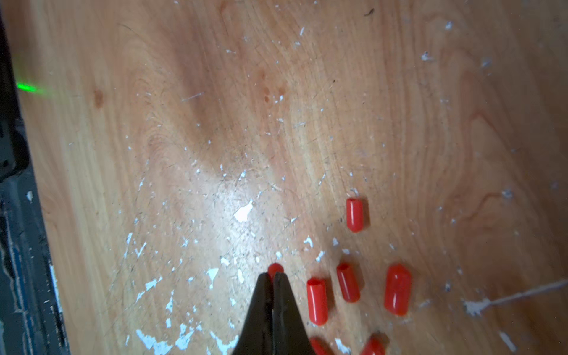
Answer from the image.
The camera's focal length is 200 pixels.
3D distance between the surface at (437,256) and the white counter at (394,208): not found
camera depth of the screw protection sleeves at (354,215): 11.8 cm
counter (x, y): (215,123)
